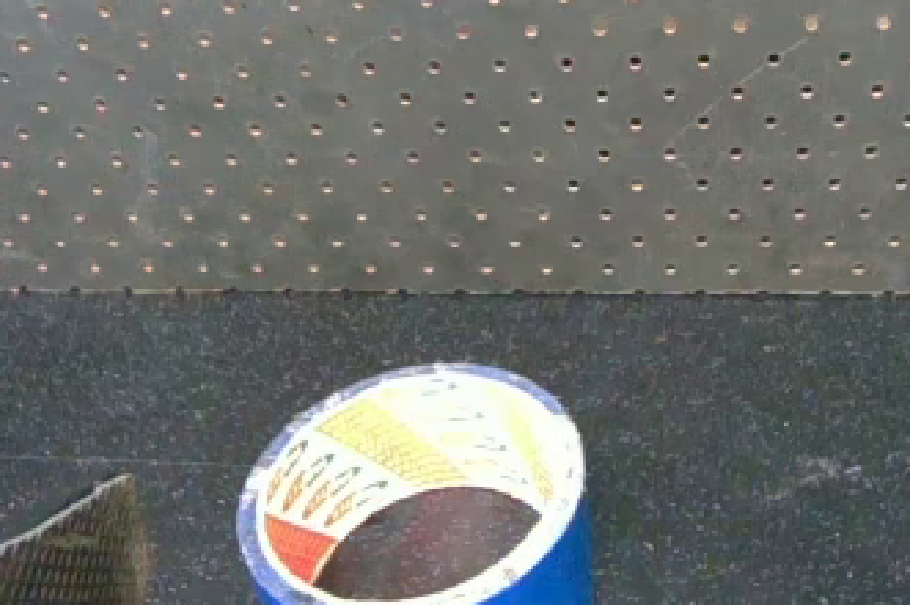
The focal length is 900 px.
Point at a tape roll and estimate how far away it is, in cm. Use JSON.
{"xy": [413, 501], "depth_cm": 29.7}
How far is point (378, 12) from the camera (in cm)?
33.7
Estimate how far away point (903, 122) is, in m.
0.336
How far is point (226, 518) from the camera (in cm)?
29.5
